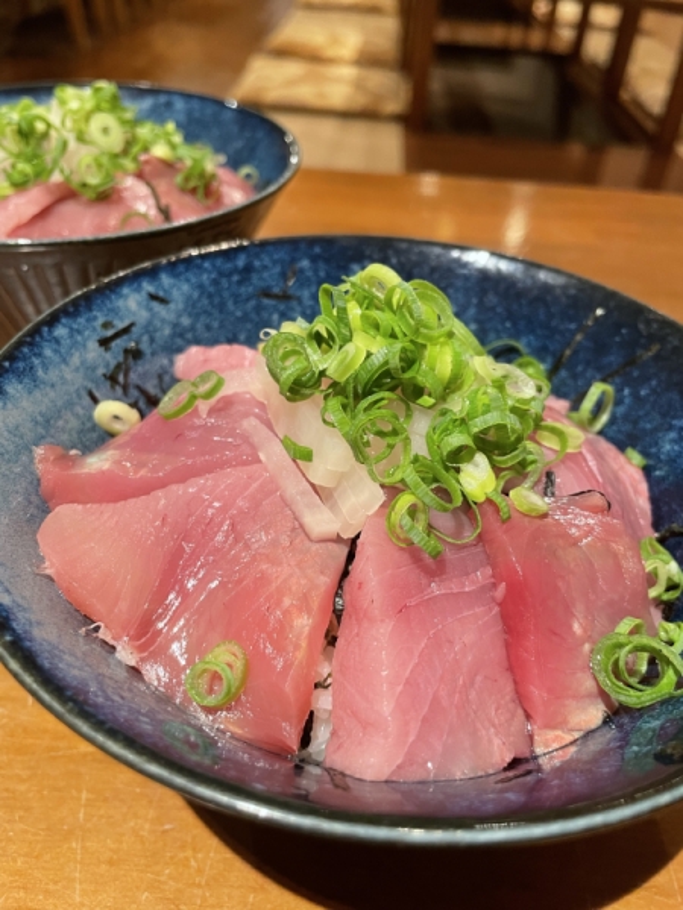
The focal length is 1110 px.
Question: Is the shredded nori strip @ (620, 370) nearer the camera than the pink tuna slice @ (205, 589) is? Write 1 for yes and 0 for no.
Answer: 0

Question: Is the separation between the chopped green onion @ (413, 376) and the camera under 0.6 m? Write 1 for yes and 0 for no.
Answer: 1

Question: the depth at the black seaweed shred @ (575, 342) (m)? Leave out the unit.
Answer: 0.303

